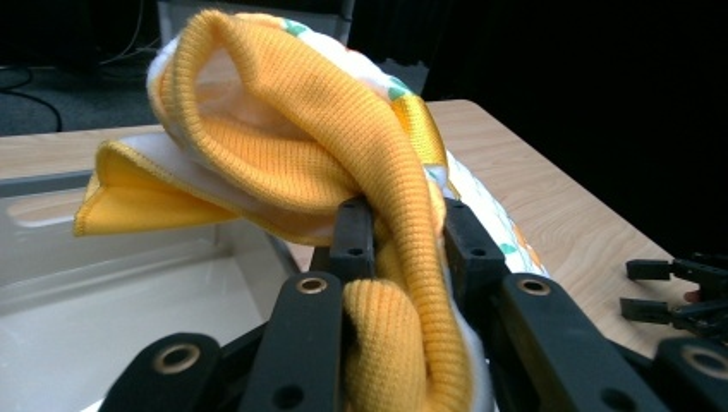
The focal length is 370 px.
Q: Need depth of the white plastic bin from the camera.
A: Estimated at 0.252 meters.
